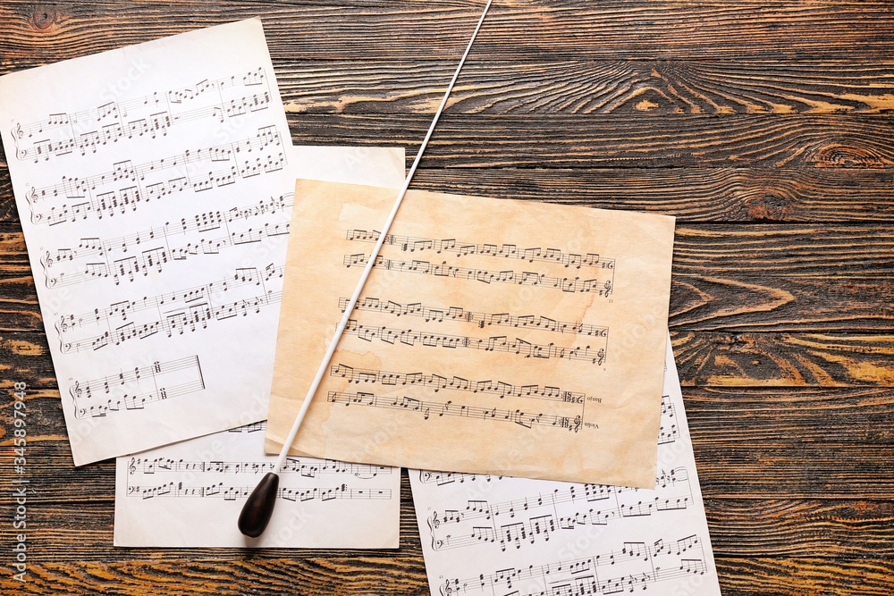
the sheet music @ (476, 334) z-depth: 65.3 cm
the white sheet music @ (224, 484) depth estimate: 64.6 cm
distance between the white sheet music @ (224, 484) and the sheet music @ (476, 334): 22.2 cm
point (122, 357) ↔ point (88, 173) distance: 14.6 cm
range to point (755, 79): 67.2 cm
